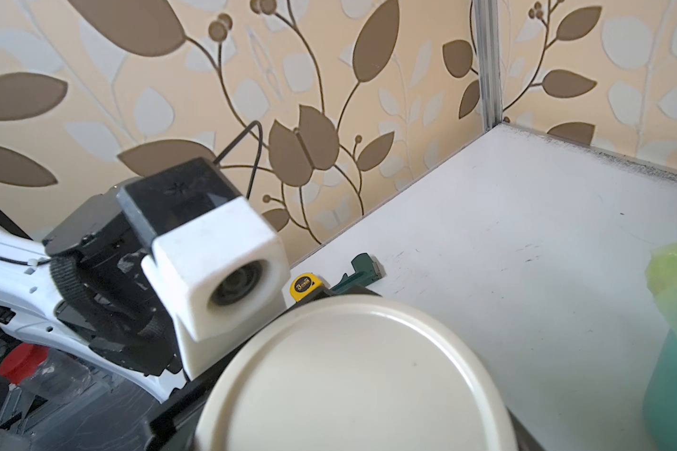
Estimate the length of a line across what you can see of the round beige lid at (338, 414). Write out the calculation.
Real size: about 7.8 cm
Edge pixels: (202, 414), (507, 414)
Apparent size = 507 - 202 = 305 px
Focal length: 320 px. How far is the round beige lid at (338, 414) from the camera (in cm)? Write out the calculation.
Depth = focal length * real size / apparent size = 320 * 7.8 / 305 = 8.2 cm
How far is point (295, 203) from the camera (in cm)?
70.3
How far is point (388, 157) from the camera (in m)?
0.75
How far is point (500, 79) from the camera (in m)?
0.75
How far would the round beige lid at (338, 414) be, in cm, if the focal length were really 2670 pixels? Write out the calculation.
Depth = focal length * real size / apparent size = 2670 * 7.8 / 305 = 68.3 cm
